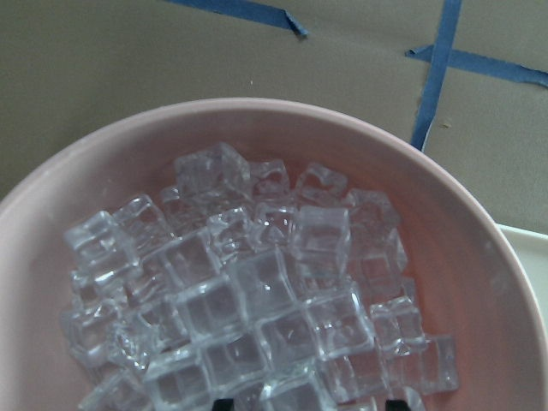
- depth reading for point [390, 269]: 0.170 m
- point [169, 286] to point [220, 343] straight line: 0.031 m
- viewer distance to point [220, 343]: 0.159 m
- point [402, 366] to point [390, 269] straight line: 0.041 m
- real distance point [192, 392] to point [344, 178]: 0.107 m
